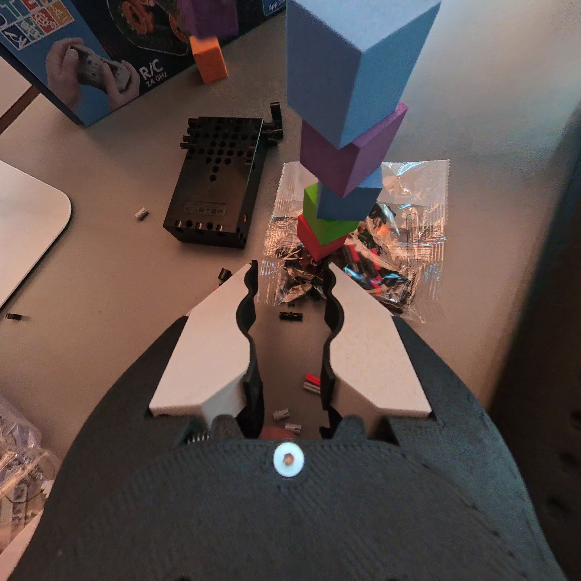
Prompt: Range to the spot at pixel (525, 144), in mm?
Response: 192mm.

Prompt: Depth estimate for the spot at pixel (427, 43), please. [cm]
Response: 23cm.

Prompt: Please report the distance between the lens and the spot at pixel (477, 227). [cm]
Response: 18cm.

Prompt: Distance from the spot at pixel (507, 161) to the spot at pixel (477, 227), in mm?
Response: 64mm.

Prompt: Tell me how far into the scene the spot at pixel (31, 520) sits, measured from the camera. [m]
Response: 0.13m.

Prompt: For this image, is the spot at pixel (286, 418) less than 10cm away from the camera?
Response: No.

